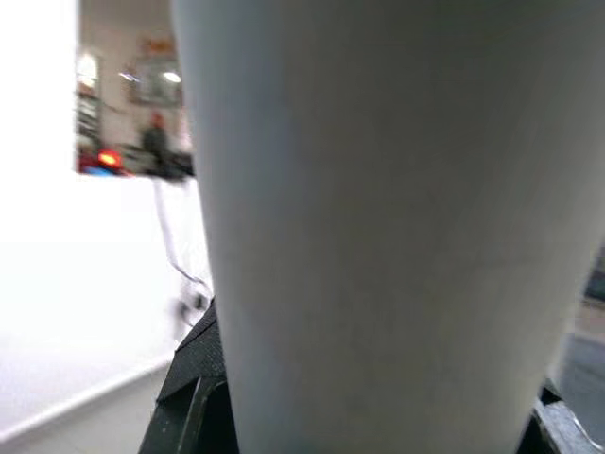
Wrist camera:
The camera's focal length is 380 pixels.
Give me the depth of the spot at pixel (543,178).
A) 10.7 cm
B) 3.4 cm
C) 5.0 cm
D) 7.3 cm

C

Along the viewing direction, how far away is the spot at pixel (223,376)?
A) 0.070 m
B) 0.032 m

A

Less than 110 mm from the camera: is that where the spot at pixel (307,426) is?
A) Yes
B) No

A

